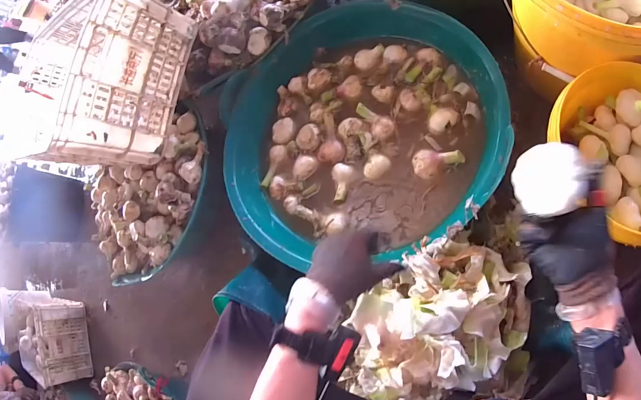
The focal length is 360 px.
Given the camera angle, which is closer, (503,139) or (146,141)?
(503,139)

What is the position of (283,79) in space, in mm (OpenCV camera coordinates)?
(-90, -270, 773)

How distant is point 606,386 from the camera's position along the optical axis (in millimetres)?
211

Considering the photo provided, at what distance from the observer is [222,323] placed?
54.0 cm

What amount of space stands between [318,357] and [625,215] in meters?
0.453

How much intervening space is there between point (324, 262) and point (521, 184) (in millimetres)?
226

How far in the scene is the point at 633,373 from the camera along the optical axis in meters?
0.210

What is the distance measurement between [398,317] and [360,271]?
0.123m

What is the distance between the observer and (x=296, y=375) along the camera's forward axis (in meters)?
0.340

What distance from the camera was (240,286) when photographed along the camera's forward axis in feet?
2.044

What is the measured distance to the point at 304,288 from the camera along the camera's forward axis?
1.244 feet

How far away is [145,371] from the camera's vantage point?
0.799m

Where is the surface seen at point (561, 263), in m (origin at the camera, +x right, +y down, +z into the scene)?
(0.226, 0.055, 0.279)

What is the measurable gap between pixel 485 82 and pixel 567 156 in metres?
0.384

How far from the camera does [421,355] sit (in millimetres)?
448

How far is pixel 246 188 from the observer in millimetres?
737

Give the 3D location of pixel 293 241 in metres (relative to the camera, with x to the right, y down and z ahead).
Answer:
(-0.051, 0.076, 0.669)

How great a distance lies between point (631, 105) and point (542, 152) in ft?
1.005

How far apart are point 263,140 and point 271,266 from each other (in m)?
0.273
